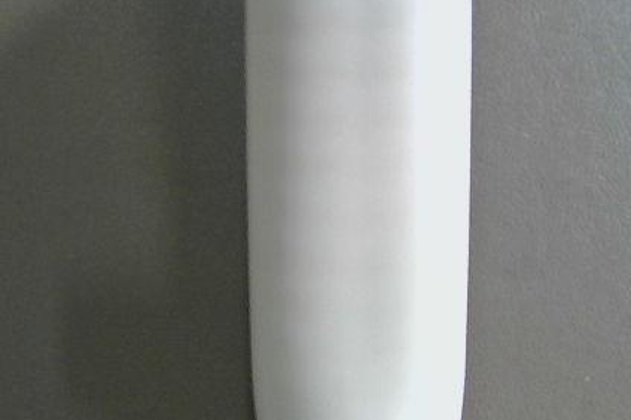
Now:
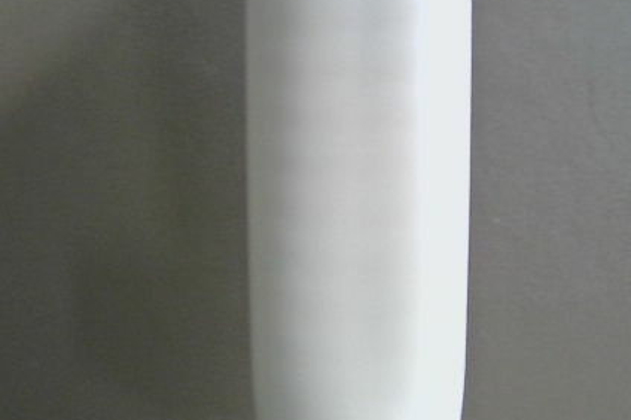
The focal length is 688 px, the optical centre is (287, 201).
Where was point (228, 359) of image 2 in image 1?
[44, 326]
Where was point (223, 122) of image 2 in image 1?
[65, 71]
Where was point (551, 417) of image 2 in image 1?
hidden
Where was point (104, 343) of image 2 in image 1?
out of view
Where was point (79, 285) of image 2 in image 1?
out of view
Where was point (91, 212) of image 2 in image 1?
out of view
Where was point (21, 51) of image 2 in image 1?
out of view
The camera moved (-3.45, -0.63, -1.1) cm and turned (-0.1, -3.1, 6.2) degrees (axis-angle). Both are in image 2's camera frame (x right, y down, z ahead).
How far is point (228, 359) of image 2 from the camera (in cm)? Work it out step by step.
Same point in image 1: (44, 326)
Lens distortion: small
Without the rotation = (44, 326) rotated by (0.1, 3.1, -6.2) degrees = (100, 346)
Parallax in x = 100 - 228 = -128 px
Pixels from centre = 100 - 287 = -187 px
Depth = (focal length * move right - pixels from centre * move ahead) / parallax = (688 * (-3.45) - (-187) * (-1.1)) / (-128) = (-2373.6 - 205.7) / (-128) = -2579.3 / (-128) = 20.2 cm
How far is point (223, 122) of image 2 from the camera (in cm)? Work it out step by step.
Same point in image 1: (65, 71)
Lens distortion: small
Without the rotation = (65, 71) rotated by (0.1, 3.1, -6.2) degrees = (93, 94)
Parallax in x = 93 - 223 = -130 px
Pixels from centre = 93 - 287 = -194 px
Depth = (focal length * move right - pixels from centre * move ahead) / parallax = (688 * (-3.45) - (-194) * (-1.1)) / (-130) = (-2373.6 - 213.4) / (-130) = -2587 / (-130) = 19.9 cm
